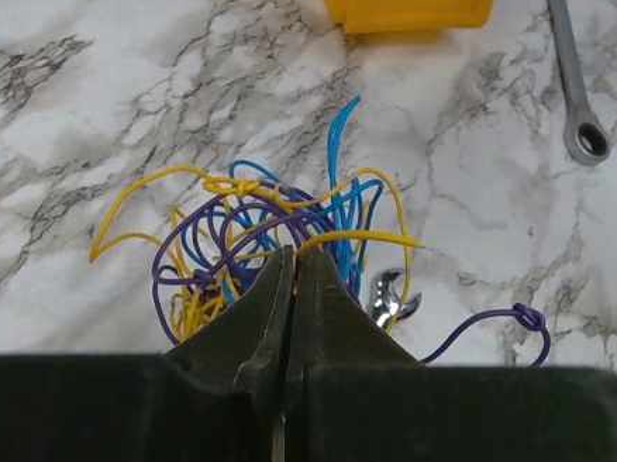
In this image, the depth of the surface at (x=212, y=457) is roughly 5 cm.
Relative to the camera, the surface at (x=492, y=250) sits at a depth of 36 cm.
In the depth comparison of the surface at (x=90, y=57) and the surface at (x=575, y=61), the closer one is the surface at (x=90, y=57).
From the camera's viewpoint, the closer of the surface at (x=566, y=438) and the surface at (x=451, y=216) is the surface at (x=566, y=438).
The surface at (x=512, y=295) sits 35 cm from the camera.
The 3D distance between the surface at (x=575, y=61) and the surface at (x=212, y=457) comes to 49 cm.
